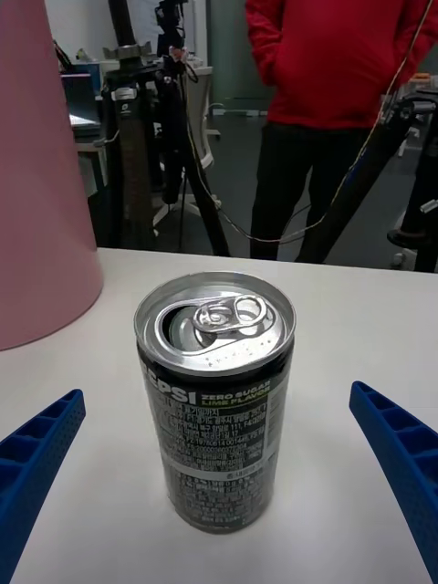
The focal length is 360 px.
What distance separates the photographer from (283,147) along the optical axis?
1.307m

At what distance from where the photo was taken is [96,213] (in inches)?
101.46

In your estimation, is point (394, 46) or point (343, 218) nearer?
point (343, 218)

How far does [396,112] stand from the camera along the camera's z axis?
474mm

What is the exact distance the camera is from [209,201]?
0.798 m

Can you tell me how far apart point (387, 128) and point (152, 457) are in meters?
0.515

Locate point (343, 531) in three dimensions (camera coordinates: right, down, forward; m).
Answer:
(0.055, 0.103, 0.153)

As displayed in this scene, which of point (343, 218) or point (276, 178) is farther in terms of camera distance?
point (276, 178)

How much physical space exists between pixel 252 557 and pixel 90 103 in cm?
184.5

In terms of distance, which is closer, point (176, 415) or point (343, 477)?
point (176, 415)

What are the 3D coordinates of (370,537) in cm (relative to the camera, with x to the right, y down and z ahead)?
(6.6, 10.4, 15.1)

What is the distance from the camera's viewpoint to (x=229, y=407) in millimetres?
104

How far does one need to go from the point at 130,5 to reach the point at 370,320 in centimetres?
314.6

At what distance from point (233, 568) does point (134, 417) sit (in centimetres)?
9.1

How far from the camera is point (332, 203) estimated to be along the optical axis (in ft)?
1.929

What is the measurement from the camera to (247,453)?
12.1 centimetres

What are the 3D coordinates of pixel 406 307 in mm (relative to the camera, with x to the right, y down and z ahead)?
(153, 11, 285)

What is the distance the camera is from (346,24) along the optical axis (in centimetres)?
104.0

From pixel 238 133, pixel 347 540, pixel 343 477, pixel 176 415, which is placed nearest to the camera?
pixel 176 415

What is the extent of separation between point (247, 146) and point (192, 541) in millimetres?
4375

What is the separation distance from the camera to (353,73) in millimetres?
1105

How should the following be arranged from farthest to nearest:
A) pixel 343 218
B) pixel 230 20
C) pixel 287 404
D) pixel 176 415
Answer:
pixel 230 20, pixel 343 218, pixel 287 404, pixel 176 415

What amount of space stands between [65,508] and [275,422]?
113 millimetres
